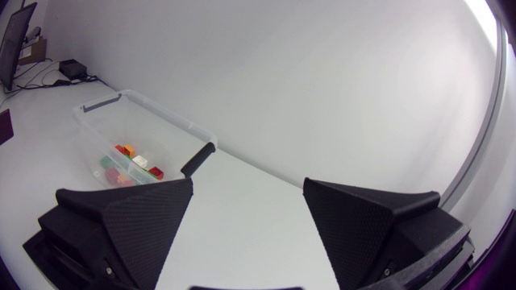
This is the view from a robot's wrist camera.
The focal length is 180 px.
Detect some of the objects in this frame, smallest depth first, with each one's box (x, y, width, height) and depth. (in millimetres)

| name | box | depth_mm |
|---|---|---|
| green toy block | [131, 170, 16, 10] | 212 |
| green toy block | [100, 155, 14, 14] | 256 |
| red toy block | [105, 167, 15, 17] | 269 |
| clear plastic bin | [73, 90, 144, 98] | 395 |
| orange toy block | [123, 144, 12, 15] | 408 |
| red toy block | [148, 167, 16, 13] | 411 |
| white toy block | [132, 155, 16, 13] | 413 |

